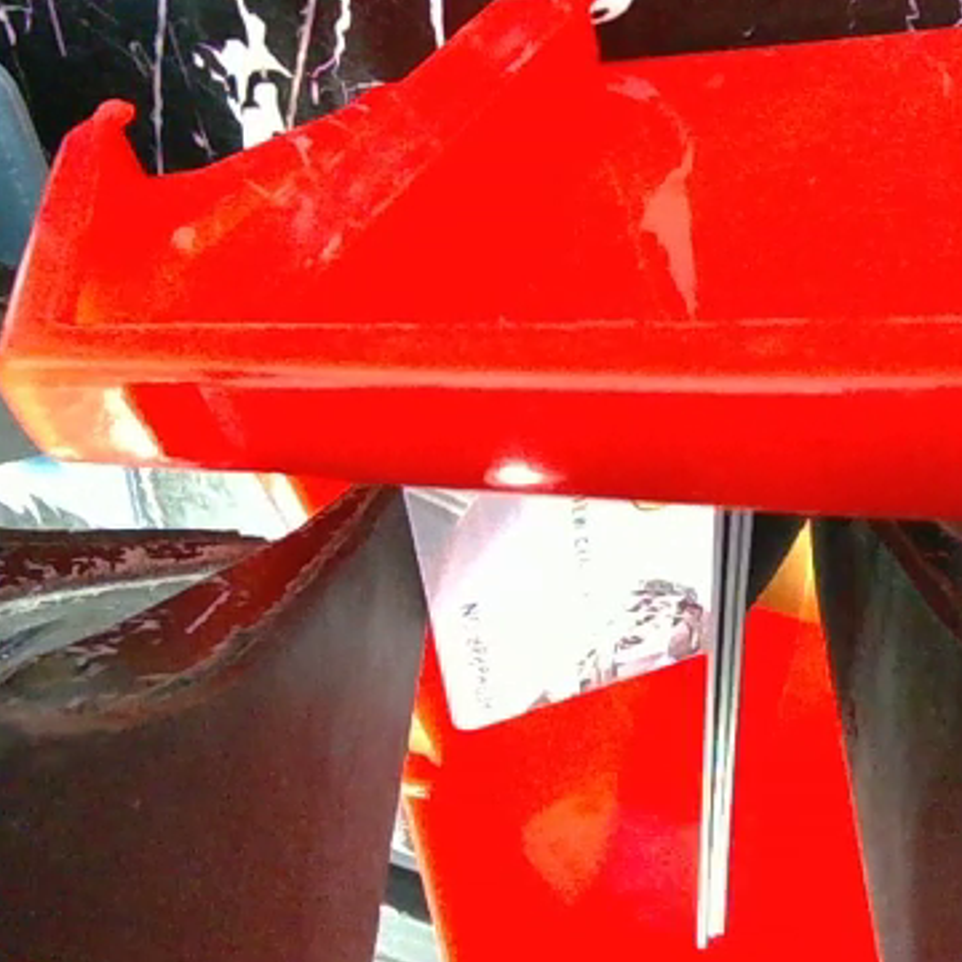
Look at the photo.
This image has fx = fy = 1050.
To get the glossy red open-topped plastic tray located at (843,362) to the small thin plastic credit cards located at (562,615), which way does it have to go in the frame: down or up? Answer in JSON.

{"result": "down"}

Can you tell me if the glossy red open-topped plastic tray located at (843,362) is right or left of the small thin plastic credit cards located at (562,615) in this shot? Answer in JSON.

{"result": "right"}

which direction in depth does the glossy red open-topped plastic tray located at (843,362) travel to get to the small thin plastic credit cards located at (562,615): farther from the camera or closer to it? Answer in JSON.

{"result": "farther"}

